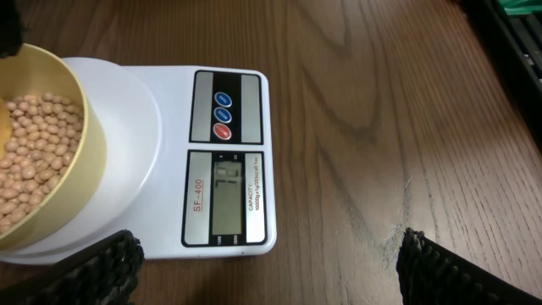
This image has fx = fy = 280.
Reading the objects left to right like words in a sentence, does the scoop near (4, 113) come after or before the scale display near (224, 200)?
before
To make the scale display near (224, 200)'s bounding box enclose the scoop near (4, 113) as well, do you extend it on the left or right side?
left
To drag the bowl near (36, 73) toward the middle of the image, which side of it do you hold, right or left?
right
